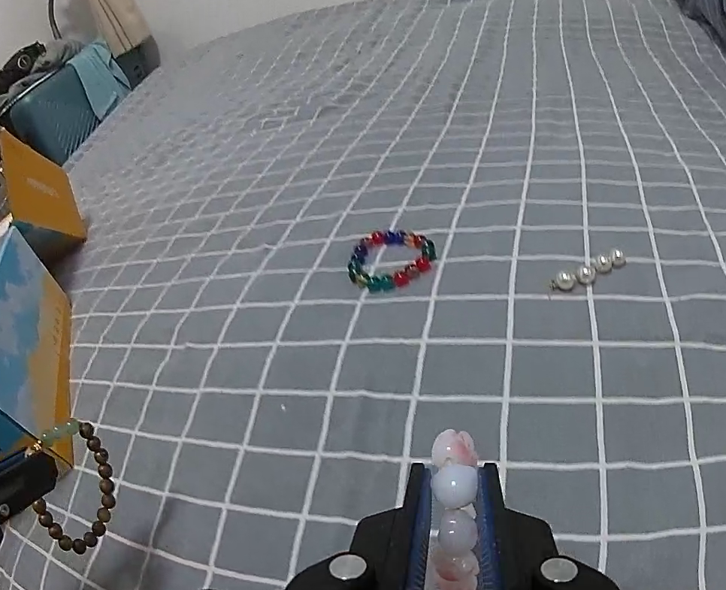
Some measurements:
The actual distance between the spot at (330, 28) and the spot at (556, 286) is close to 94 centimetres.
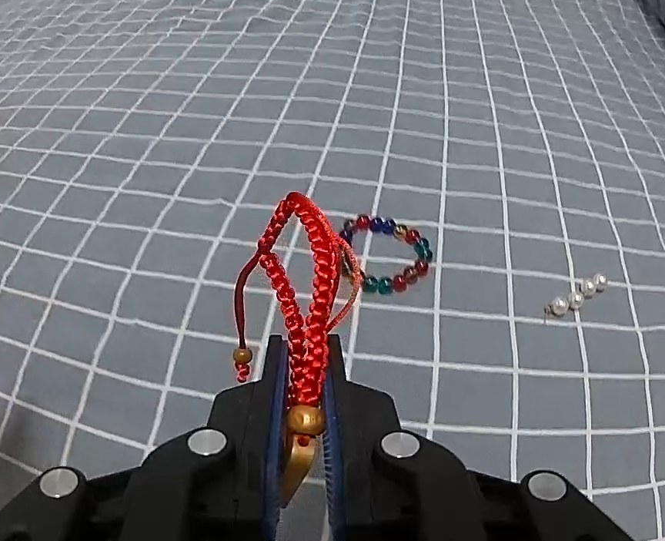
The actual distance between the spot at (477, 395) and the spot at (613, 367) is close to 10 centimetres.
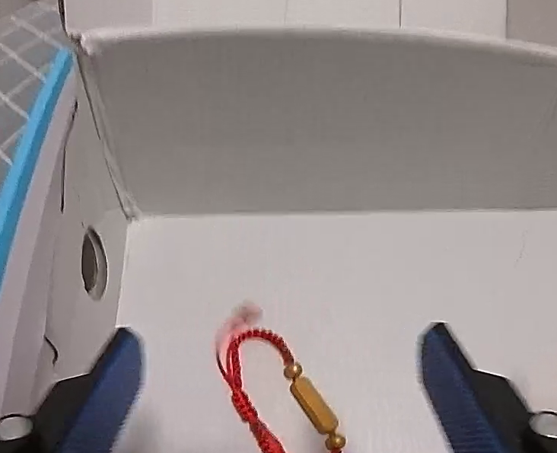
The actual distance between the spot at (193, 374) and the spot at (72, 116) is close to 13 centimetres.
